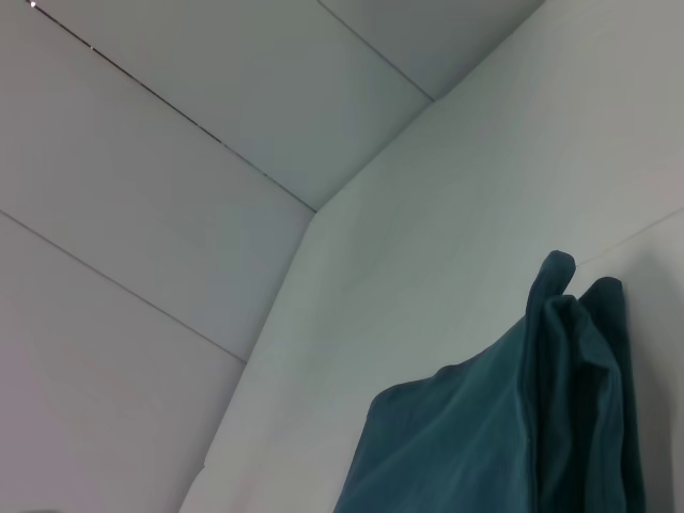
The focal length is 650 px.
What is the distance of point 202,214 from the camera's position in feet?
3.946

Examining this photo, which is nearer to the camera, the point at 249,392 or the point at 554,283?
the point at 554,283

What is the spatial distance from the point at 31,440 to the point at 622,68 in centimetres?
86.9

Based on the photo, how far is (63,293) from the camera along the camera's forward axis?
101.2 cm

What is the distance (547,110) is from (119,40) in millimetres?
787

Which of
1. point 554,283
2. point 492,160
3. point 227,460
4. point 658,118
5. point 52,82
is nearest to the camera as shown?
point 554,283

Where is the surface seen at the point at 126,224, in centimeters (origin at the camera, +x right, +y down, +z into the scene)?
(-37.8, -5.8, 111.2)

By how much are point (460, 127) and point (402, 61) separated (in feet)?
0.700

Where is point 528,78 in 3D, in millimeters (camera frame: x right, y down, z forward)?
(223, -224, 808)

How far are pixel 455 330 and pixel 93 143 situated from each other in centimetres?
81.0

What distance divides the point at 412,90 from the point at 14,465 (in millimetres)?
825

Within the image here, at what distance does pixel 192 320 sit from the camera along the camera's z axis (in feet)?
3.653

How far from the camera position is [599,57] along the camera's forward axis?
678 millimetres

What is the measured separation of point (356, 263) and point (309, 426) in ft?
0.935

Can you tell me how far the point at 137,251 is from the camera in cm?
110.4

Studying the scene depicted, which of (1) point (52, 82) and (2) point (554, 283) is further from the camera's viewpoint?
(1) point (52, 82)

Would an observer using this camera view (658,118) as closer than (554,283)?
No

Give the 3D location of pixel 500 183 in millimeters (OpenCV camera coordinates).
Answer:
(163, -81, 693)

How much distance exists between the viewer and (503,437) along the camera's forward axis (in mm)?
437

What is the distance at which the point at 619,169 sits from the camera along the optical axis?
52.3cm

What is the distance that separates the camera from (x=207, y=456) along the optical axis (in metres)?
1.000

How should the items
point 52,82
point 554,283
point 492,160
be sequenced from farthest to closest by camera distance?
1. point 52,82
2. point 492,160
3. point 554,283

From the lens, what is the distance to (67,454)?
92.1 centimetres
